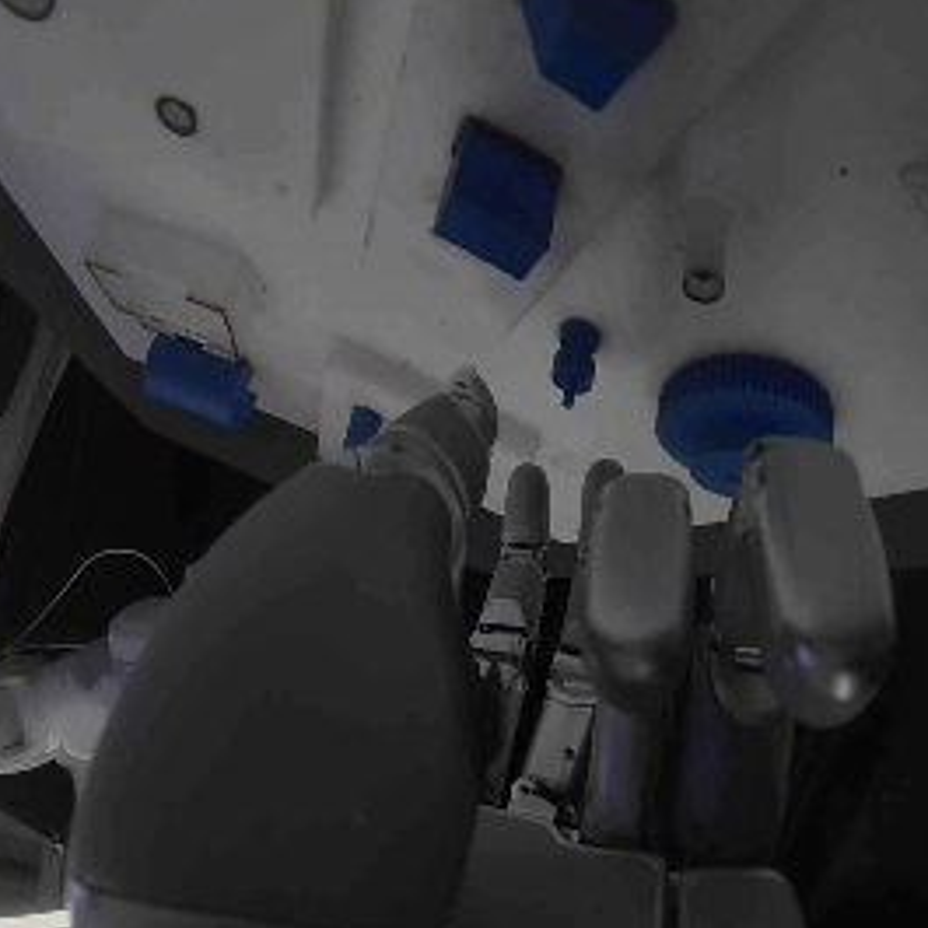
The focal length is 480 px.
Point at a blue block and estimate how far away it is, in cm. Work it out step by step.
Location: (502, 197)
Edge pixels: (473, 252), (524, 149)
Size in pixels = √((524 - 473)² + (252 - 149)²) = 115 px
Actual size ≈ 2.0 cm
Distance = focal length × actual size / size in pixels = 480 × 2.0 / 115 = 8.3 cm
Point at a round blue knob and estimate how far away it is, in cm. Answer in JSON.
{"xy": [712, 407], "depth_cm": 11.9}
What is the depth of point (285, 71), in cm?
7.8
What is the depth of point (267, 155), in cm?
10.1
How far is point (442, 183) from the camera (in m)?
0.095
